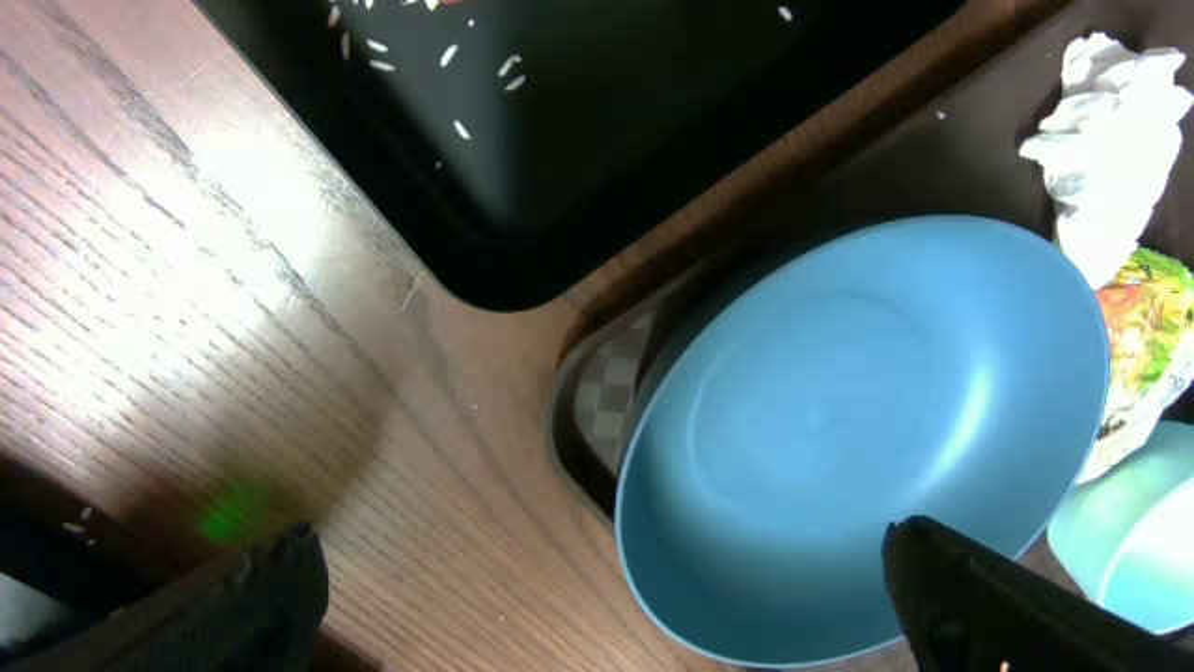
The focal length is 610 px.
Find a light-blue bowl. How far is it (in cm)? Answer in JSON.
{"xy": [881, 394], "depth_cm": 27.0}
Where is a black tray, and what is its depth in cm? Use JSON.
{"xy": [519, 204], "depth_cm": 20.6}
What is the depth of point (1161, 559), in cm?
30.9
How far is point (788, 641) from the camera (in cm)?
26.7
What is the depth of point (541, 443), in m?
0.251
